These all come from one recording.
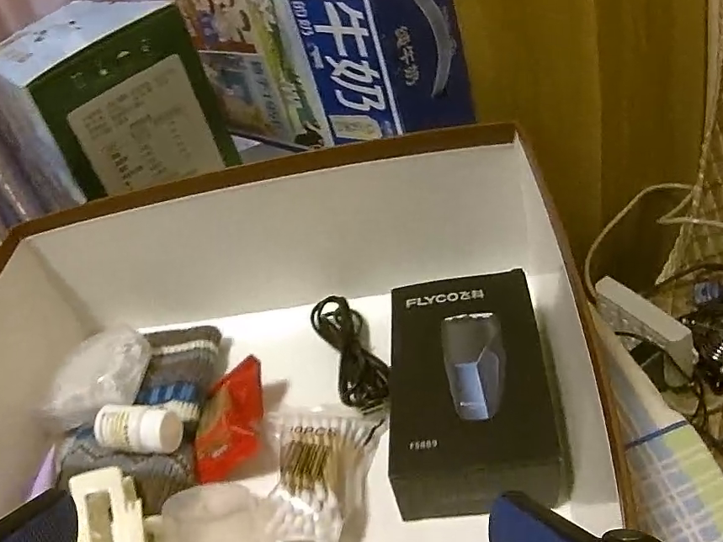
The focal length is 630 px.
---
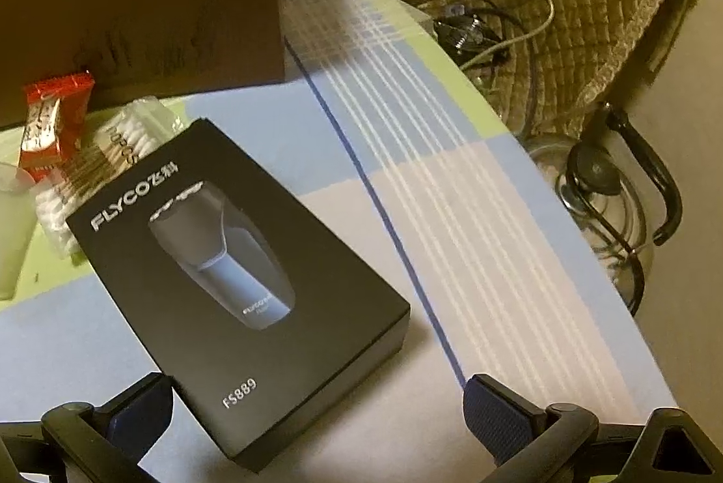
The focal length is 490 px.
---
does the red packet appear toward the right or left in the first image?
left

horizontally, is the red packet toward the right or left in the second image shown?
left

